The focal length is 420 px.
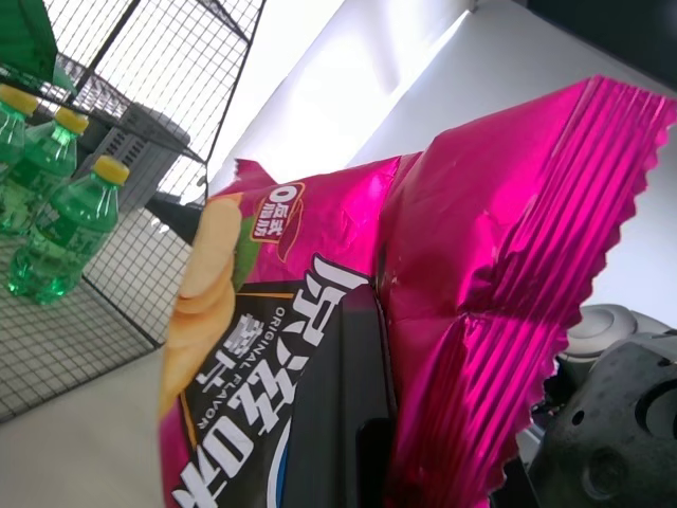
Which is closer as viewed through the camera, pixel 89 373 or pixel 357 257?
pixel 357 257

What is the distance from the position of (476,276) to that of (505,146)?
26 mm

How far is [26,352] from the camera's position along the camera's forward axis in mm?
347

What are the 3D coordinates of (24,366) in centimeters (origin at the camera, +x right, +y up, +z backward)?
(-25.6, -8.9, -33.4)

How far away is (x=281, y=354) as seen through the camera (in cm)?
11.6

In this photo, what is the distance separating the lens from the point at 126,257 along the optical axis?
586mm

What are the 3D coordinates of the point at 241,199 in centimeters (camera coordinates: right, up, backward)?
(-3.5, 2.1, -15.2)

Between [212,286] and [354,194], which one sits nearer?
[354,194]

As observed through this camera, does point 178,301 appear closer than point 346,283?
No

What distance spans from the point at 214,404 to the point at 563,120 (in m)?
0.113

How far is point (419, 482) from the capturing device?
2.53 inches

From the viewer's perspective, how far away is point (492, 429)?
0.061 metres

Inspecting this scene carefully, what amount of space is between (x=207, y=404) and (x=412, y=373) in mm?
80

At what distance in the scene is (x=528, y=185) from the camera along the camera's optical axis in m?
0.067

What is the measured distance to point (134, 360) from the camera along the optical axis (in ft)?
1.414

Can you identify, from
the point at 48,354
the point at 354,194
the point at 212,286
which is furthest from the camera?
the point at 48,354

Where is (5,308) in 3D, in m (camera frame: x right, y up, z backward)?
(-0.300, -0.046, -0.370)

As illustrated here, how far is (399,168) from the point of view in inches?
4.54

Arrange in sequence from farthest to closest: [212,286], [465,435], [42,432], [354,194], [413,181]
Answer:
1. [42,432]
2. [212,286]
3. [354,194]
4. [413,181]
5. [465,435]

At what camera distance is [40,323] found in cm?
38.4

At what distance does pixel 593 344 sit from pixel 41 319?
483 millimetres

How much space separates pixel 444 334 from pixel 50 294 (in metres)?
0.449
